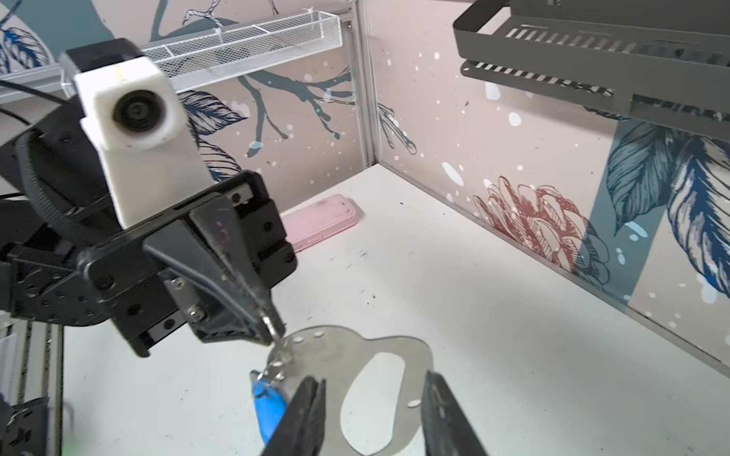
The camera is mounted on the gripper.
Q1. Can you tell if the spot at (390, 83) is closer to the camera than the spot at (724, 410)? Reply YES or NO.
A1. NO

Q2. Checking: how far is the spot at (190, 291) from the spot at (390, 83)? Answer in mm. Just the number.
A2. 711

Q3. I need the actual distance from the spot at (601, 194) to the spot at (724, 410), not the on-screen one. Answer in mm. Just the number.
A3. 271

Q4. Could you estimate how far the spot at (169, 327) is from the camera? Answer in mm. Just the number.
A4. 211

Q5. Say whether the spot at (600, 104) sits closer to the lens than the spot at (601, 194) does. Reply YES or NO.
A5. YES

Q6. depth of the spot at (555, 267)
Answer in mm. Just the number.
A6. 610

